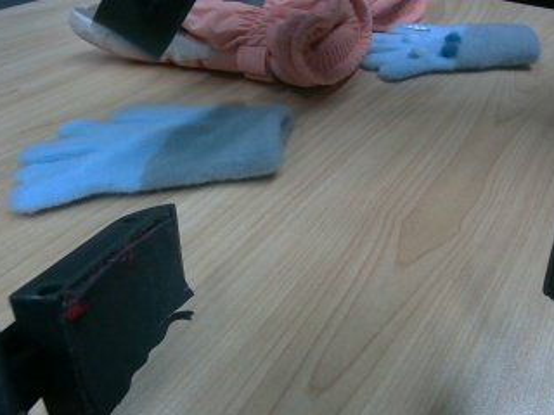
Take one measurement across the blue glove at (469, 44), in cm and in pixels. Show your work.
Actual size ~ 12.1 cm
Edge pixels: (366, 56), (535, 37)
Apparent size = sqrt((535 - 366)**2 + (56 - 37)**2) = 170 px
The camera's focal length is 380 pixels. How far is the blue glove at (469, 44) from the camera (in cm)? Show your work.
Depth = focal length * actual size / apparent size = 380 * 12.1 / 170 = 27.0 cm
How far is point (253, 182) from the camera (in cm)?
18.5
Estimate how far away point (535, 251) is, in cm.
15.5
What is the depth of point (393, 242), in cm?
15.8
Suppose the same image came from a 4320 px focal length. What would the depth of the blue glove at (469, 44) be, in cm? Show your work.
Depth = focal length * actual size / apparent size = 4320 * 12.1 / 170 = 307.5 cm
